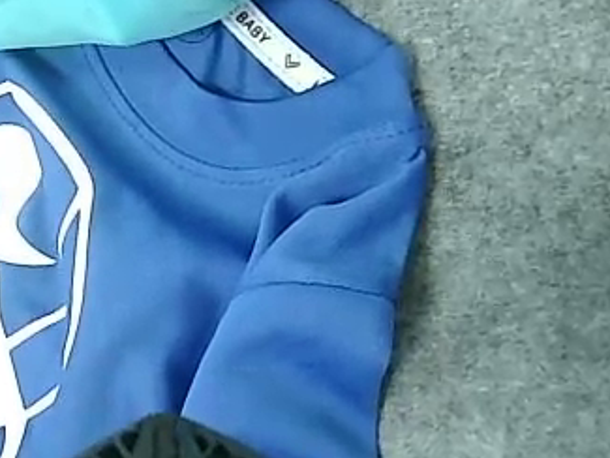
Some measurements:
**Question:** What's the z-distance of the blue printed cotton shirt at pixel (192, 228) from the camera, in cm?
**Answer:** 23.8 cm

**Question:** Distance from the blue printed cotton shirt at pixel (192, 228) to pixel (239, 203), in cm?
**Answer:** 1.7 cm

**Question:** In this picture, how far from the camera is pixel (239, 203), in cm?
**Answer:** 24.6 cm

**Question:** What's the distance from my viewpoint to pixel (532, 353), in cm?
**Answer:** 22.2 cm

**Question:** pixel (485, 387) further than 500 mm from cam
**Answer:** Nope

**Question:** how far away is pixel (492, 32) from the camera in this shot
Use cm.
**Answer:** 23.9 cm

